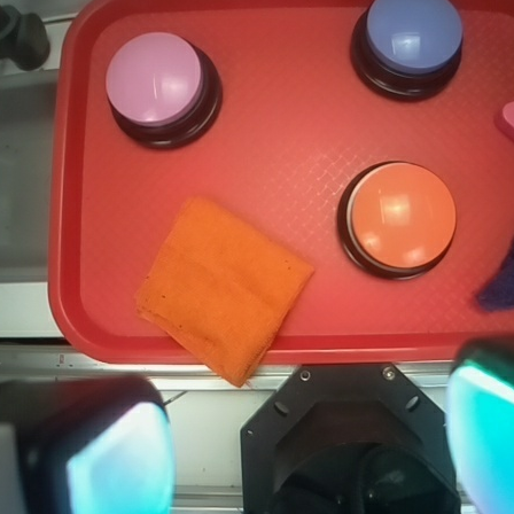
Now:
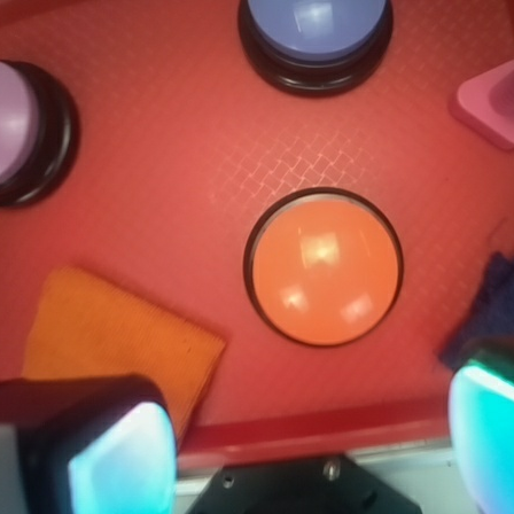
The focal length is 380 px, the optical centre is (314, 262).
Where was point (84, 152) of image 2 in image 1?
[224, 116]
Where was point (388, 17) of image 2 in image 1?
[459, 52]
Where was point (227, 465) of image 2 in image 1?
[305, 363]
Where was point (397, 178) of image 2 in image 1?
[453, 165]
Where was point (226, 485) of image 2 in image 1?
[303, 379]
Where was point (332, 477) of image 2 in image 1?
[389, 378]
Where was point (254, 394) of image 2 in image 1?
[329, 313]
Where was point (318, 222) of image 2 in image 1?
[402, 179]
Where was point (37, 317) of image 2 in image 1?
[173, 229]
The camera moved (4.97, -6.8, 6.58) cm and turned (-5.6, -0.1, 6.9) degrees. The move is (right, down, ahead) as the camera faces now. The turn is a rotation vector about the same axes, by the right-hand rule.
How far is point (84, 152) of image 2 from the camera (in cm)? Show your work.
Match in image 1: (224, 116)
Lens distortion: too large to triangulate
Depth by eye ≈ 21.4 cm
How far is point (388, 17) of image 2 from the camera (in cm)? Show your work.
Match in image 1: (459, 52)
Lens distortion: too large to triangulate
Depth by eye ≈ 19.5 cm
